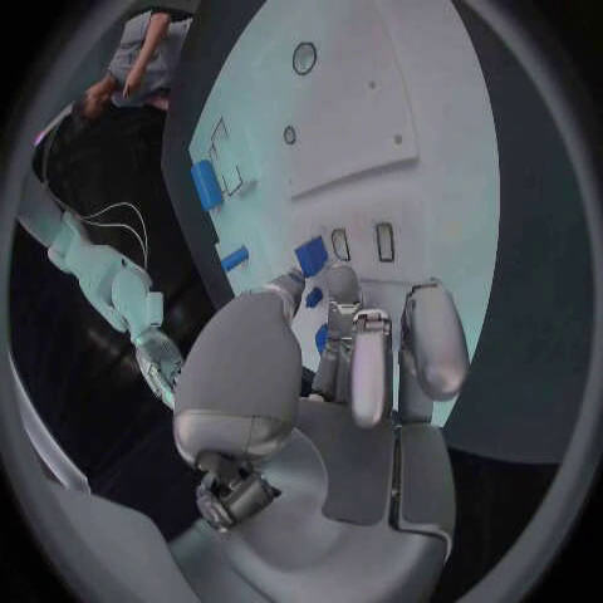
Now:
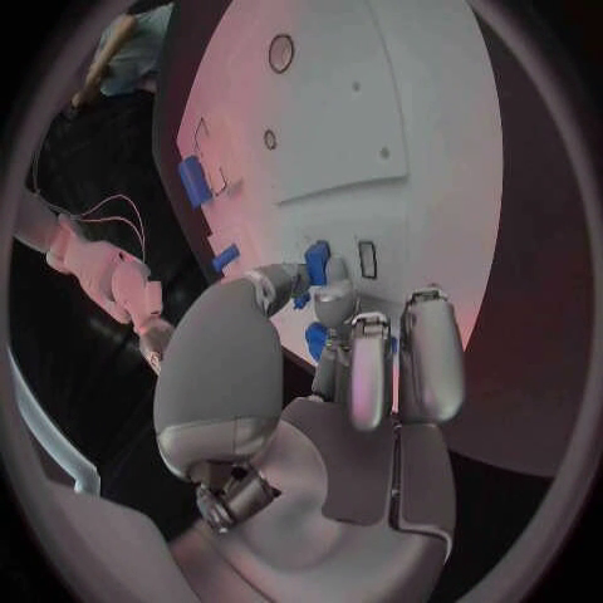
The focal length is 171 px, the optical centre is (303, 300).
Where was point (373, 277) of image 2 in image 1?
[391, 259]
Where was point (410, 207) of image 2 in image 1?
[421, 188]
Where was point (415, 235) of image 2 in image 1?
[427, 214]
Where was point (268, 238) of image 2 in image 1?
[280, 236]
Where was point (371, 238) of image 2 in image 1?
[388, 219]
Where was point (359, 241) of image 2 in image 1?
[377, 224]
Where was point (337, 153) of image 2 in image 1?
[355, 143]
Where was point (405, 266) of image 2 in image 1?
[420, 245]
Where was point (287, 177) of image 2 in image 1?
[305, 169]
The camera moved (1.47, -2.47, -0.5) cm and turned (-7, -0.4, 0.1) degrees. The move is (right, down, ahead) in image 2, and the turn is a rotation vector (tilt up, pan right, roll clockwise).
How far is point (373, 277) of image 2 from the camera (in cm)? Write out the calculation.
Same point in image 1: (391, 259)
Lens distortion: too large to triangulate
Depth ~ 11.8 cm
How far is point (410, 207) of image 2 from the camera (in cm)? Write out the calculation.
Same point in image 1: (421, 188)
Lens distortion: too large to triangulate
Depth ~ 8.2 cm
